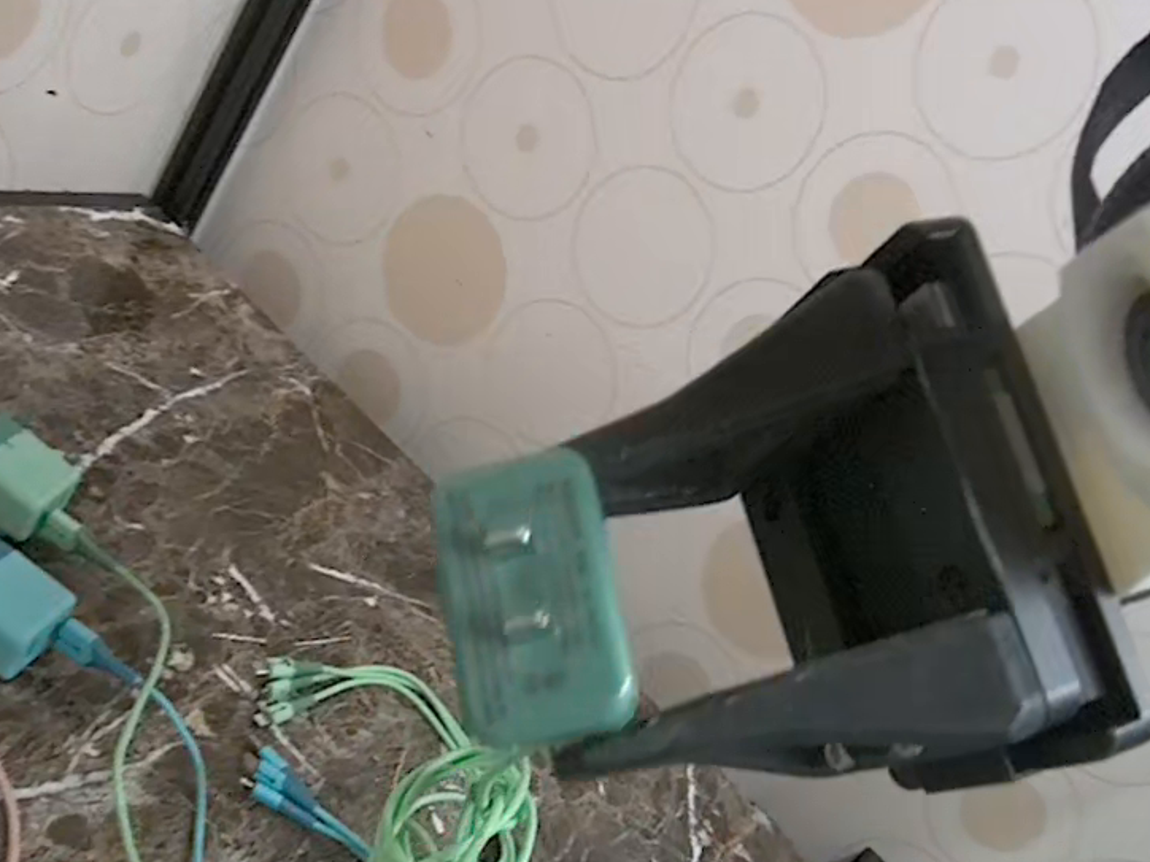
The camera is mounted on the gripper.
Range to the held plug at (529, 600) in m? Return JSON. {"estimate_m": 0.173}
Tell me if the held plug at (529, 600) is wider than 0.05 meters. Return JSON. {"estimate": false}
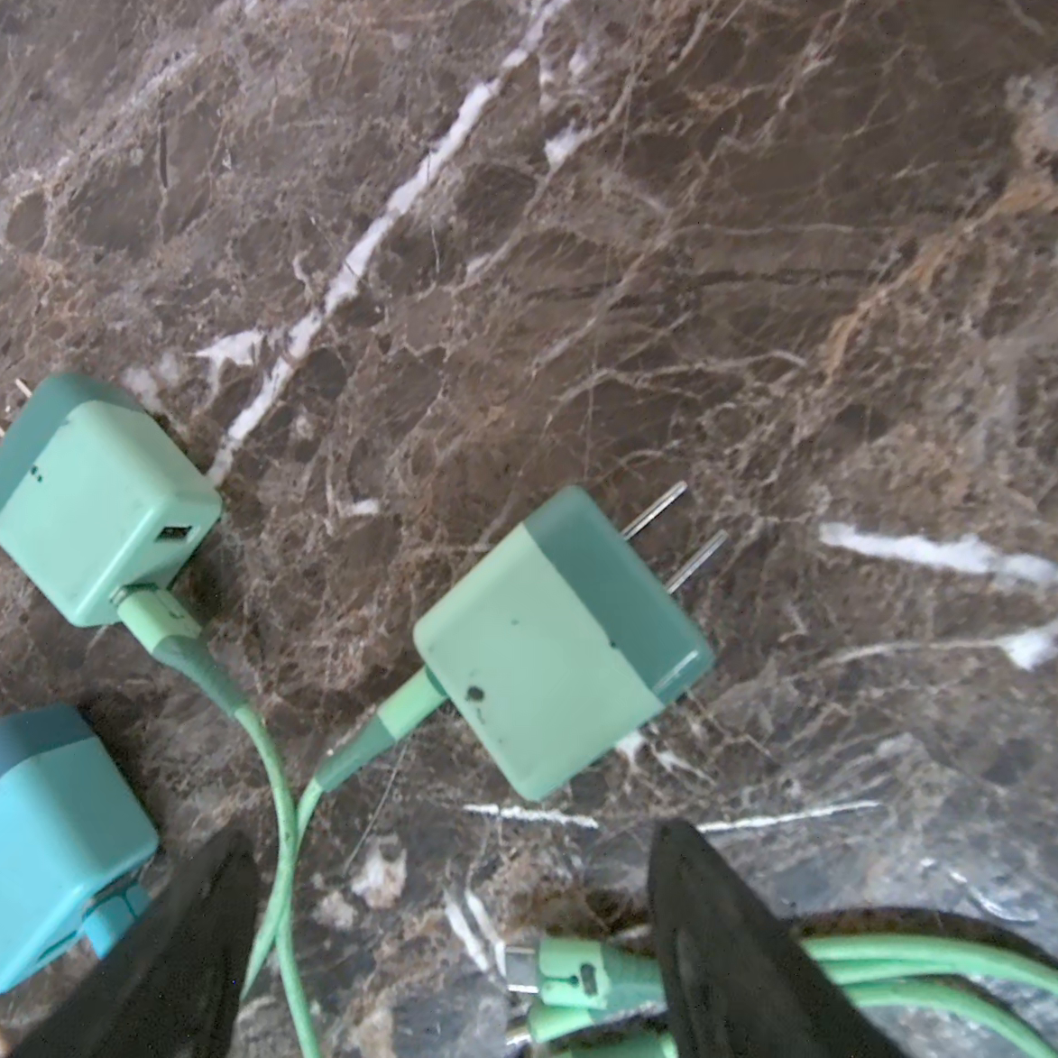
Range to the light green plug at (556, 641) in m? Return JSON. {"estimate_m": 0.114}
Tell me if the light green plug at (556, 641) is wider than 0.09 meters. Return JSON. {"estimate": false}
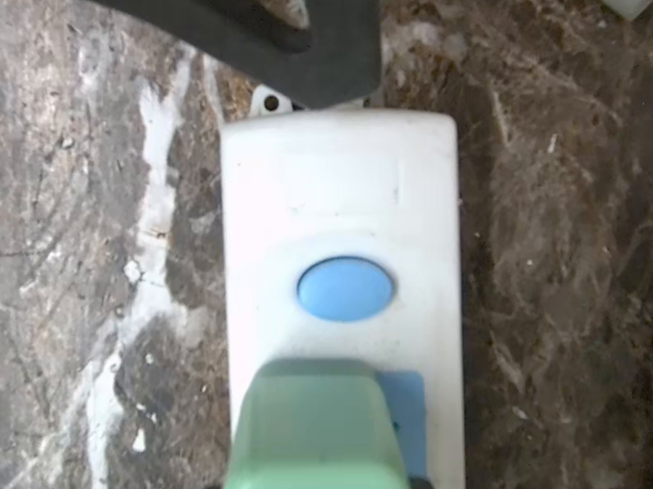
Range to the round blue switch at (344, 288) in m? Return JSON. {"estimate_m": 0.114}
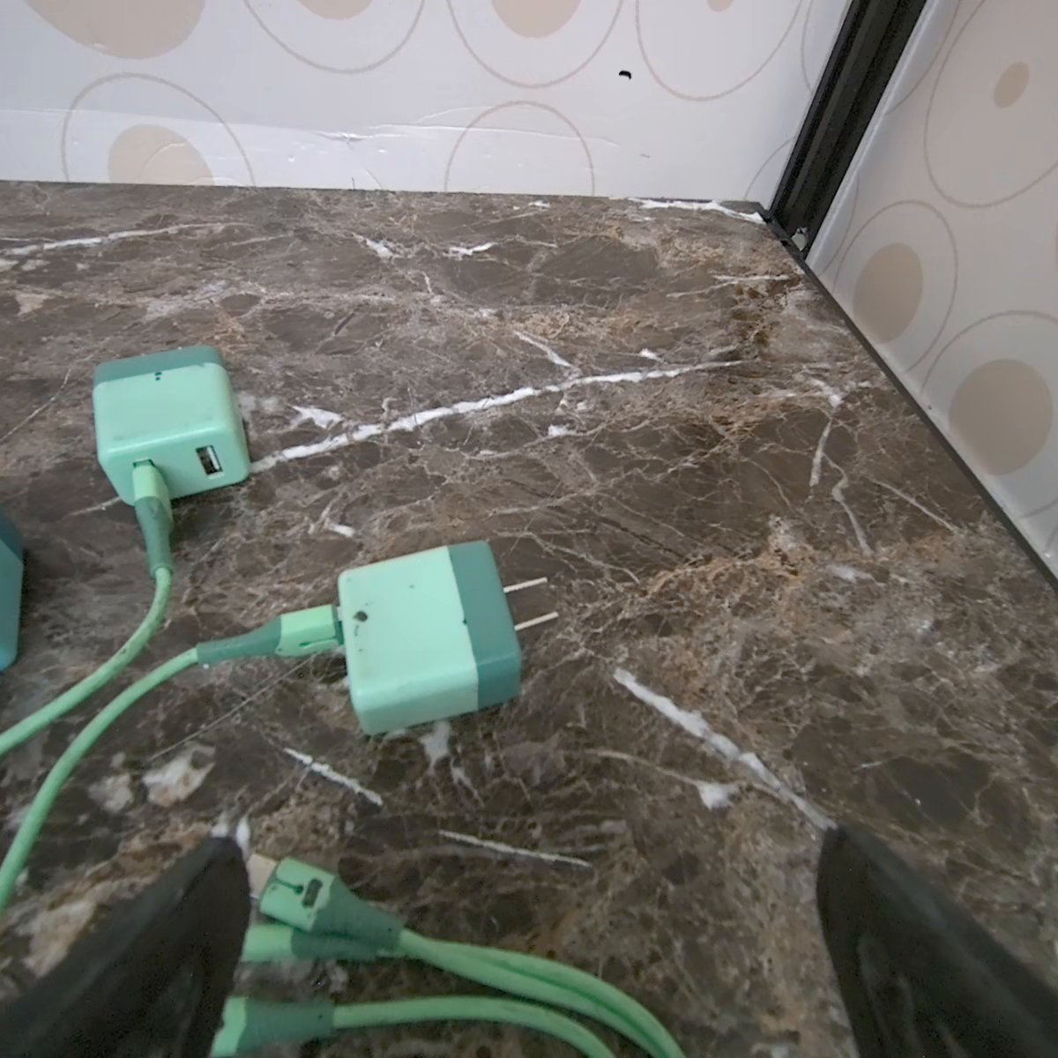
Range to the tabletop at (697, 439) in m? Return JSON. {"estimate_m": 0.253}
